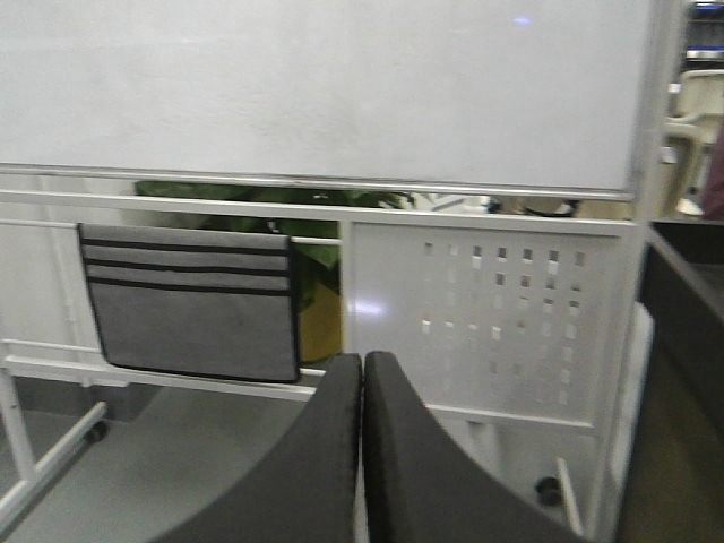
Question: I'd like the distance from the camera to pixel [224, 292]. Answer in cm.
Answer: Approx. 99.7cm

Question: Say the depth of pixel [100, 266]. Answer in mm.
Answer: Approx. 1033mm

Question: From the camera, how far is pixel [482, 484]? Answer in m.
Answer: Approx. 0.072m

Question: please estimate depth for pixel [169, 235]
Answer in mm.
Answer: Approx. 985mm

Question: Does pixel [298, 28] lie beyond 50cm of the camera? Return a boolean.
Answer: True

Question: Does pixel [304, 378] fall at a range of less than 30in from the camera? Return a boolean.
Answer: False

